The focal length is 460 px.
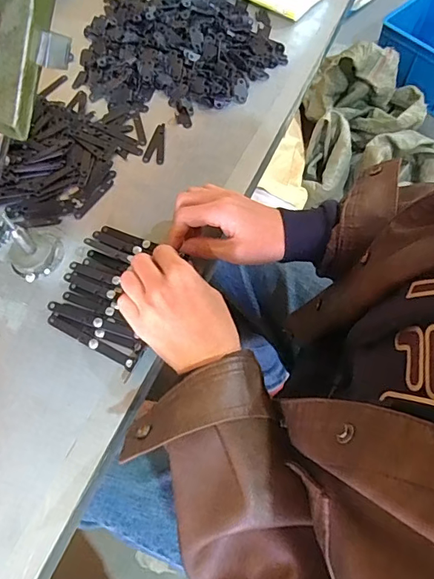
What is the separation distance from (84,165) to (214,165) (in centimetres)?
13.7

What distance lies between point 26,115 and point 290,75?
0.351 m

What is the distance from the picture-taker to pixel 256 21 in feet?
1.851

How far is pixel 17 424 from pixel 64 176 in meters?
0.241

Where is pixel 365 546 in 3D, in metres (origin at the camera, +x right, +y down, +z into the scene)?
(0.066, 0.113, 0.218)

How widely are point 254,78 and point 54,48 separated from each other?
306mm

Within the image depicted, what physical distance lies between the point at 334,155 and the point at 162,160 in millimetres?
946

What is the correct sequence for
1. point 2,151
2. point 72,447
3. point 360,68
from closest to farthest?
point 2,151
point 72,447
point 360,68

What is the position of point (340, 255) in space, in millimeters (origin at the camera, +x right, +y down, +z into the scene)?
(105, -31, 393)

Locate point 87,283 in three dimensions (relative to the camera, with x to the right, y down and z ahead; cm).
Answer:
(-11.8, -0.7, 42.0)

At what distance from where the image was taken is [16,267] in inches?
16.79

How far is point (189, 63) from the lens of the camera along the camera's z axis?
0.525 m

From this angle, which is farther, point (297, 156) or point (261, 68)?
point (297, 156)

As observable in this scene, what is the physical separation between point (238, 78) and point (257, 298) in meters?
0.295

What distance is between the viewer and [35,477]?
0.364 metres

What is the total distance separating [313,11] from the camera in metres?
0.579

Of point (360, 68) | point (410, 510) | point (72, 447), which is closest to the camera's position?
point (410, 510)

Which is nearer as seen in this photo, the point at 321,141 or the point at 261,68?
the point at 261,68

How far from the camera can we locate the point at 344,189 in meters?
1.381

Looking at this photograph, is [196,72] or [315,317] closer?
[315,317]

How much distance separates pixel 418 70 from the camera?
1466 millimetres

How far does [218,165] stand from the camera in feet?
1.581

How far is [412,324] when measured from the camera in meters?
0.259
